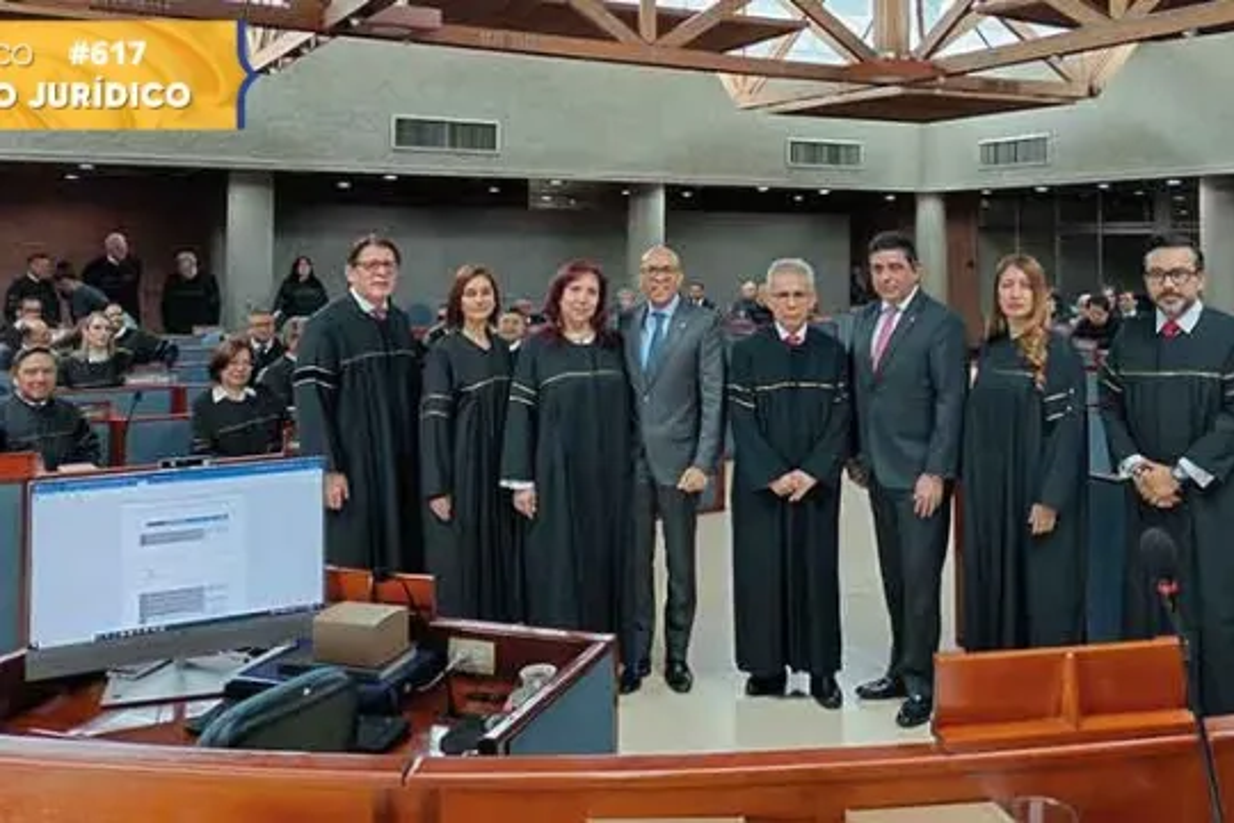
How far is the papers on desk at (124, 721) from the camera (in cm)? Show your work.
Edges: (72, 731), (175, 712)
Real size ≈ 17.2 cm
Size in the image = sqrt((175 - 72)^2 + (731 - 712)^2) = 105 px
Focal length ≈ 1270 px
Depth = focal length * real size / size in the image = 1270 * 17.2 / 105 = 208.0 cm
